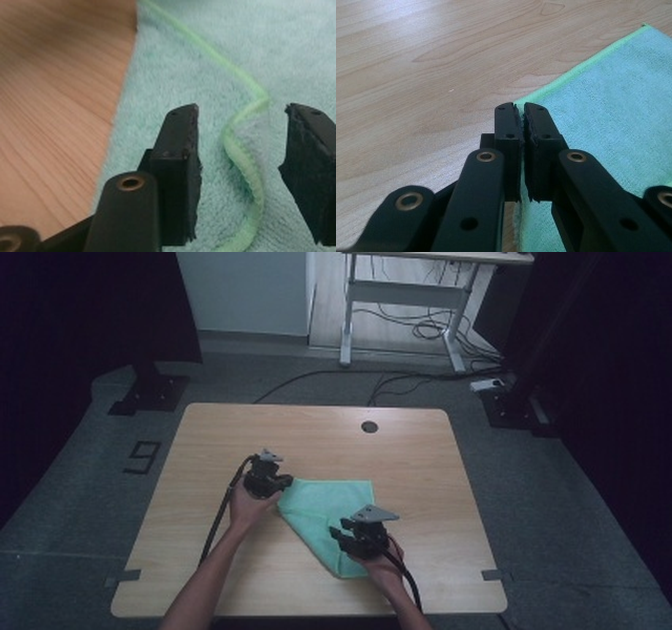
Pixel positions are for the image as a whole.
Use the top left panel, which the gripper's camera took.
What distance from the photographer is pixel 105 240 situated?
0.180ft

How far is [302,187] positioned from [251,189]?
5.2 centimetres

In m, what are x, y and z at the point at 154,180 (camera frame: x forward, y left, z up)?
(0.070, 0.003, -0.012)

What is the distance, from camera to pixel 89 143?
7.01 inches

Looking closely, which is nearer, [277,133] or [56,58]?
[277,133]

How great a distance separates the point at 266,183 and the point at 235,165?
1.6 cm

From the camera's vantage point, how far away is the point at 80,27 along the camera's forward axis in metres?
0.245

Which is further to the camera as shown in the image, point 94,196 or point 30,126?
point 30,126

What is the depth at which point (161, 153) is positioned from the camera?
0.246 ft

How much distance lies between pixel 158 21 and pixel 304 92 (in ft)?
0.367

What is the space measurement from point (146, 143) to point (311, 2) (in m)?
0.145

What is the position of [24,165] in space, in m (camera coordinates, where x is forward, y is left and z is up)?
(0.180, 0.074, -0.021)

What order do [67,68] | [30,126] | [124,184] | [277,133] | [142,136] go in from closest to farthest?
[124,184] < [277,133] < [142,136] < [30,126] < [67,68]

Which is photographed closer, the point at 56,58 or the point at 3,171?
the point at 3,171

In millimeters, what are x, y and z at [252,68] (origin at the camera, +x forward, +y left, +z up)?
(179, -49, 33)

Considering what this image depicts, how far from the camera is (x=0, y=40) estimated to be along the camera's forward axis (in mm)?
258

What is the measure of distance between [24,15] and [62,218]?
0.621ft

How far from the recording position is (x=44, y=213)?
0.160 m

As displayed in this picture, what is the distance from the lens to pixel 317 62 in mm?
170

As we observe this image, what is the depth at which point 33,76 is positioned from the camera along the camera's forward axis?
22.4cm

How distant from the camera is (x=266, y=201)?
134 mm

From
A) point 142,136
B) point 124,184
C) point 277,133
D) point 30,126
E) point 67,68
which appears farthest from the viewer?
point 67,68
